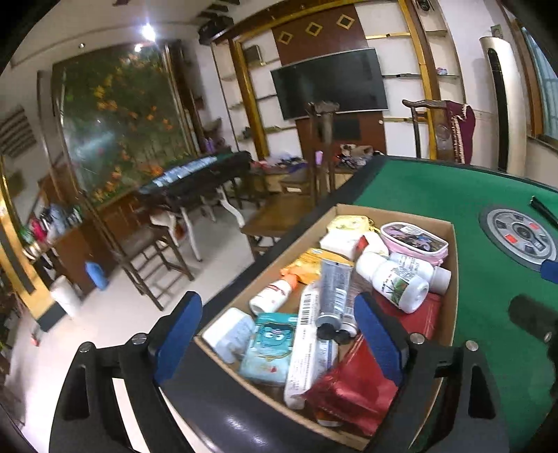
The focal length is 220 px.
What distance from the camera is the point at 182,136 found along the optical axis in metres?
2.766

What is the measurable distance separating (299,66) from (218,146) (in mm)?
1836

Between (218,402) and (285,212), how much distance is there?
3.362 feet

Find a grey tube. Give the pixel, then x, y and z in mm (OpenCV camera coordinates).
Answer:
(333, 289), at (53, 53, 195)

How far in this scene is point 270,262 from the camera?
0.328m

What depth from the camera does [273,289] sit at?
233 mm

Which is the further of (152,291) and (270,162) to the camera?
(270,162)

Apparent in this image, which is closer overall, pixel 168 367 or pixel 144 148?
pixel 168 367

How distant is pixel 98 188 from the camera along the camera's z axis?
6.092ft

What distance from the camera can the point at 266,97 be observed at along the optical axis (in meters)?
2.398

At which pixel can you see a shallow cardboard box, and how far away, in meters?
[450, 314], 0.136 meters

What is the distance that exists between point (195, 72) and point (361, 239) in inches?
150.89

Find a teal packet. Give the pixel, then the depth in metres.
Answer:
(269, 348), 0.171 metres

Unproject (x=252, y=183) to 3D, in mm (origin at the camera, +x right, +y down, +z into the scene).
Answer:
(-316, -617, 2561)

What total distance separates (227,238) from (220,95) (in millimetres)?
2274

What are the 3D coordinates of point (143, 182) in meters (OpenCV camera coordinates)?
(-1.797, -0.689, 2.403)

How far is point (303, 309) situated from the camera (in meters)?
0.198

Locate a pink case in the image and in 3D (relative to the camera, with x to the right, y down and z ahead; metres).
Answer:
(415, 240), at (0.174, 0.009, 0.232)

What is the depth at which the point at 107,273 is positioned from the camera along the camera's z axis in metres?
1.907

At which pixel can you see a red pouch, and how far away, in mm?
(352,383), 121 mm

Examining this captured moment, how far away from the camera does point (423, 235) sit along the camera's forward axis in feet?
0.790

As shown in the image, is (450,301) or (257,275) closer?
(450,301)
